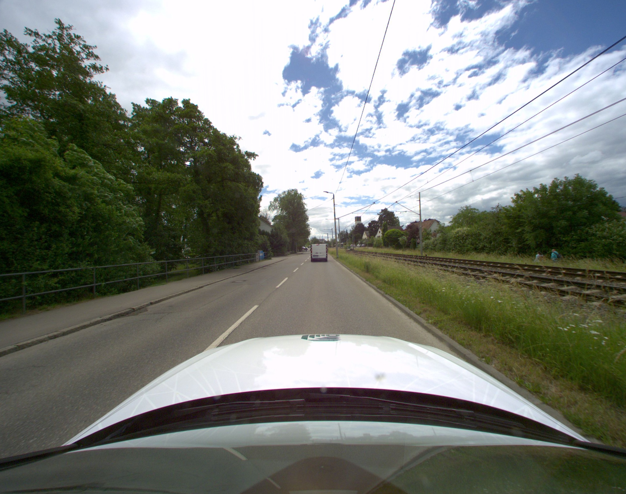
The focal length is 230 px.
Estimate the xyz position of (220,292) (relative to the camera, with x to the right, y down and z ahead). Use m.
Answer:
(-3.73, 1.78, 8.97)

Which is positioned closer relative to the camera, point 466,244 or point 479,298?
point 479,298

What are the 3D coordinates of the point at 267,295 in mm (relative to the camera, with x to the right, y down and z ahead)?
(-1603, 1613, 7603)

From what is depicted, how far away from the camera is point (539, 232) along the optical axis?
2108 centimetres

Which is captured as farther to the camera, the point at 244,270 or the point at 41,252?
the point at 244,270

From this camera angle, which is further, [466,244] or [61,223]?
[466,244]

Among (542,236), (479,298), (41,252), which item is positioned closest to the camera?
(479,298)

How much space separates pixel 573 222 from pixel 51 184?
31.2 meters

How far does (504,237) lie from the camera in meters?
25.9

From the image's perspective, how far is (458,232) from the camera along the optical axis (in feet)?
115

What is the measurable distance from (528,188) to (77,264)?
114 feet

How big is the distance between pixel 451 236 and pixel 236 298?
38.2m

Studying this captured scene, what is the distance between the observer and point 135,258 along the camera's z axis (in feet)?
36.0

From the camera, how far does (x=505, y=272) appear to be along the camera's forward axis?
34.7 feet

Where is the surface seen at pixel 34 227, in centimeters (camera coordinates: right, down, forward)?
(-823, -51, 682)

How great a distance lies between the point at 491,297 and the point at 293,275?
10.1 meters

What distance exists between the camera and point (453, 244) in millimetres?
36033

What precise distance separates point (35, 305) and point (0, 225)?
2.41m

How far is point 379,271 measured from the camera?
33.1 feet

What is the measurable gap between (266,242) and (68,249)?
28.8 metres

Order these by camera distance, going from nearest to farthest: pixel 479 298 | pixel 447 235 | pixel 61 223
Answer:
pixel 479 298, pixel 61 223, pixel 447 235

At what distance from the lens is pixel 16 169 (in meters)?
6.16

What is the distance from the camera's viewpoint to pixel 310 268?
16946 mm
